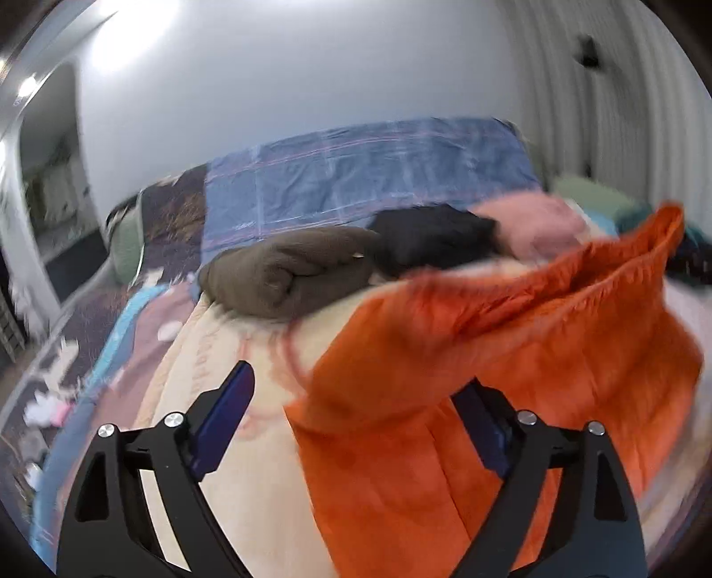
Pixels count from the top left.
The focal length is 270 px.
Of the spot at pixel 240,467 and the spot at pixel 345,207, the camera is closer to the spot at pixel 240,467.
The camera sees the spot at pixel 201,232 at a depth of 986 mm.
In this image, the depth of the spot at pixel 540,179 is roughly 1193 mm.
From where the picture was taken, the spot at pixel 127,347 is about 442 mm away.
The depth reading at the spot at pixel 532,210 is 490 mm.
